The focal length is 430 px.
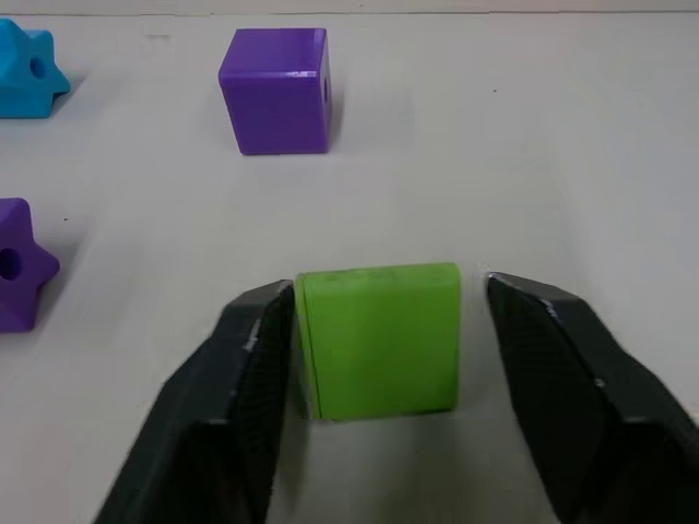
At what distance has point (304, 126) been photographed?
13.0cm

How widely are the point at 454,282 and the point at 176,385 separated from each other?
0.051 metres

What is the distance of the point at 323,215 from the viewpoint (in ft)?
0.389

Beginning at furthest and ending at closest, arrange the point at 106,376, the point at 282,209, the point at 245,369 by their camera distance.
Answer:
the point at 282,209
the point at 106,376
the point at 245,369

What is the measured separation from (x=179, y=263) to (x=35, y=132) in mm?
94

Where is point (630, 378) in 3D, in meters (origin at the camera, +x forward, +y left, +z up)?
(0.062, -0.041, -0.018)

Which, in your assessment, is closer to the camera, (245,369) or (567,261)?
(245,369)

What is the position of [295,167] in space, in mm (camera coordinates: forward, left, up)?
(132, 17, 28)

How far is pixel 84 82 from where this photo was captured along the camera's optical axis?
0.560ft

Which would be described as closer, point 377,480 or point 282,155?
point 377,480

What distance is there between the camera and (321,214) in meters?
0.119

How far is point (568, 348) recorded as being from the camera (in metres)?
0.069

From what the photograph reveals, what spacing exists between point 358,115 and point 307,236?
5.6 centimetres

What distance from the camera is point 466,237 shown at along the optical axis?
0.112 metres

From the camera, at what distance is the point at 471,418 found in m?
0.086

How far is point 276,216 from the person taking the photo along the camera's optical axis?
0.119m

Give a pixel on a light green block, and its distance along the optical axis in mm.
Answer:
(379, 341), 85 mm

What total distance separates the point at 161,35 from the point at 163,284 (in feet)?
0.477
